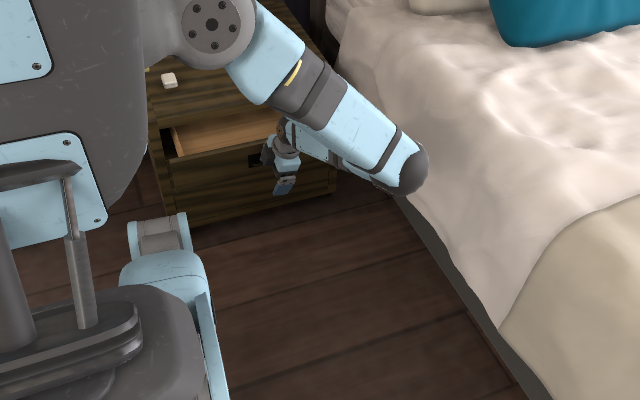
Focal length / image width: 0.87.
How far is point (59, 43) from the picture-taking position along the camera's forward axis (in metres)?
0.483

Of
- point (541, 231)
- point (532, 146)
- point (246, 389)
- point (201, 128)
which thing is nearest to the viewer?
point (541, 231)

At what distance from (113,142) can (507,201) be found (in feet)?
2.544

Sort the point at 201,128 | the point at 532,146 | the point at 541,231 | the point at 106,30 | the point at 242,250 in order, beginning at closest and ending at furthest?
1. the point at 106,30
2. the point at 541,231
3. the point at 532,146
4. the point at 201,128
5. the point at 242,250

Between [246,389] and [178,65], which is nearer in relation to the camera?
[246,389]

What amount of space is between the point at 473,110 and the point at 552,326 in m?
0.468

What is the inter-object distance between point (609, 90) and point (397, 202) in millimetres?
674

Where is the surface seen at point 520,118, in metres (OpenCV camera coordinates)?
(0.427, -0.173, 1.193)

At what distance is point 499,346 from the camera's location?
1368 millimetres

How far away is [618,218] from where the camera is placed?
98.3cm

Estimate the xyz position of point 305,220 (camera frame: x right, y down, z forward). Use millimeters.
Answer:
(-47, 66, 1797)

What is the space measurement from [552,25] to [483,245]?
1.852ft

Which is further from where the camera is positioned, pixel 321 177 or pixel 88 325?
pixel 321 177

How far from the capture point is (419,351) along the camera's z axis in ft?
4.866

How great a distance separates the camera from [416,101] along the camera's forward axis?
4.362 ft

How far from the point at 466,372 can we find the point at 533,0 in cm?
92.7

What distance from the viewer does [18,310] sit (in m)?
0.595

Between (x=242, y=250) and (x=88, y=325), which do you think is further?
(x=242, y=250)

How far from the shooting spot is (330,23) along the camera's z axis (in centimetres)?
185.7

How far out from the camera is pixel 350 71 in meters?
1.660

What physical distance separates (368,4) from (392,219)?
0.665 m

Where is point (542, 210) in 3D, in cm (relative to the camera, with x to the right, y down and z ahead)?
(41.2, 1.9, 103.8)

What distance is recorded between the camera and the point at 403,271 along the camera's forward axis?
65.64 inches
